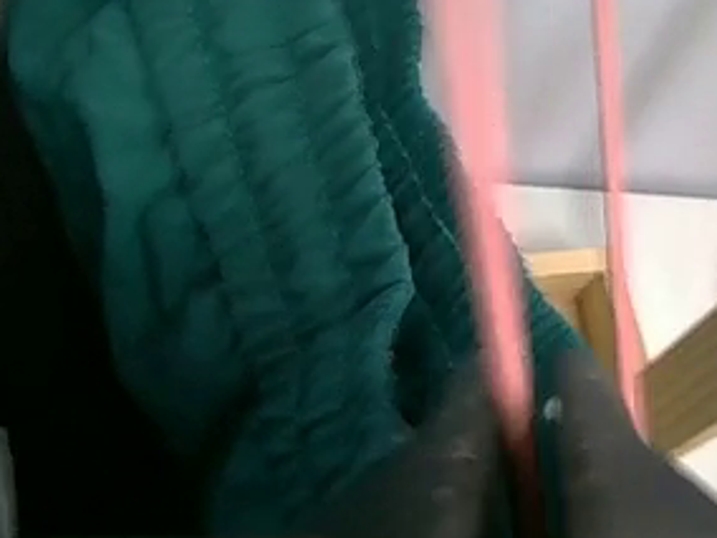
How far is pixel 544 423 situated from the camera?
119 millimetres

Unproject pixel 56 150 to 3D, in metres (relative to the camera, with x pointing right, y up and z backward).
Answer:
(-0.063, 0.025, -0.223)

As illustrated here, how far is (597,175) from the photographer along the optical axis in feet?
2.210

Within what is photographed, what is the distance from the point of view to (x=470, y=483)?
94mm

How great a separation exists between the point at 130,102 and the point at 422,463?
0.133 meters

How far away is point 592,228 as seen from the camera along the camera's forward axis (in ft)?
2.205

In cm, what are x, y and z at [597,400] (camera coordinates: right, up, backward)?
(2.9, -1.6, -11.7)

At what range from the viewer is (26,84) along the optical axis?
0.733 feet

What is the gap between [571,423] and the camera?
10.9cm

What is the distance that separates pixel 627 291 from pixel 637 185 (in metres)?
0.121

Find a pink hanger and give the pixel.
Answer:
(602, 21)

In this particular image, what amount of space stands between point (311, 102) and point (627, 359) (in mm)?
417

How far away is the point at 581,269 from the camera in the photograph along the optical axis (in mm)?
601

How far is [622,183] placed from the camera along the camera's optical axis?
2.234ft

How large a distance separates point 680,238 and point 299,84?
53.5cm
